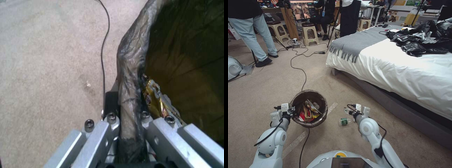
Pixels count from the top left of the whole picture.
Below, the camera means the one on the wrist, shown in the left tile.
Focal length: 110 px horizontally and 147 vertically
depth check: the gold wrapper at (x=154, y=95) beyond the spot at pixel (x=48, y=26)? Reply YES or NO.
NO
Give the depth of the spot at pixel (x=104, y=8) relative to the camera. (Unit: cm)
About 82.8 cm from the camera.
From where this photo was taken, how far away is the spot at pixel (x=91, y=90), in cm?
Close to 51.0 cm.
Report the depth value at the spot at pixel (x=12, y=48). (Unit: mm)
640 mm, roughly.
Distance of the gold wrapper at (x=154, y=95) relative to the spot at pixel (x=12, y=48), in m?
0.784 m or so.
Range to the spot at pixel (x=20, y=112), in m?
The depth is 0.460 m.
